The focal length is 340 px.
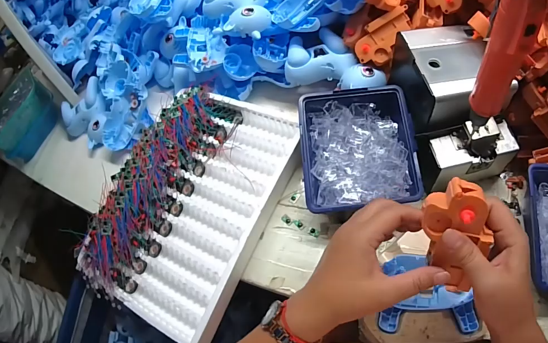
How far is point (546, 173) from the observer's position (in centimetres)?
34.3

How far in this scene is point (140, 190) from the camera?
18.63 inches

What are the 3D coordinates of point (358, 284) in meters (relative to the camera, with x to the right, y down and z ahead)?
(0.063, 0.088, 0.251)

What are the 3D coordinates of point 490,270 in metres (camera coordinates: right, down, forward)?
(0.155, 0.075, 0.208)

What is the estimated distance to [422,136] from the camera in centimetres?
39.3

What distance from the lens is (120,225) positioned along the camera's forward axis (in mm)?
454

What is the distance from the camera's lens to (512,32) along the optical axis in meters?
0.193

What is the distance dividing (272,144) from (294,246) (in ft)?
0.498

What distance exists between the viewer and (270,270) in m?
0.440

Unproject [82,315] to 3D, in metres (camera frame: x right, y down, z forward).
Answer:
(-0.587, 0.401, 0.828)

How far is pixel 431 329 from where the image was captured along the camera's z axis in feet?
1.053

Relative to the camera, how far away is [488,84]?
0.258 metres

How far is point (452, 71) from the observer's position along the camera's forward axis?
354mm
